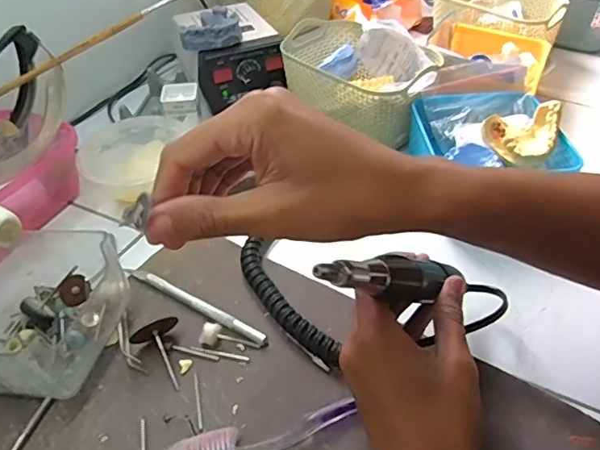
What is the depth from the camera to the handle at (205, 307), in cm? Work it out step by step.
Opposite edges: (131, 271), (268, 344)
Actual span parallel to the image plane ≈ 11.8 cm
Span in the image = √((268 − 131)² + (344 − 271)²) = 155 px
Focal length ≈ 520 px
Depth = focal length × actual span ÷ span in the image = 520 × 11.8 ÷ 155 = 39.6 cm
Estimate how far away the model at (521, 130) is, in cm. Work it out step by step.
Opposite edges: (481, 132), (558, 132)
Actual span parallel to the image plane ≈ 7.2 cm
Span in the image = 558 − 481 = 77 px
Depth = focal length × actual span ÷ span in the image = 520 × 7.2 ÷ 77 = 48.6 cm
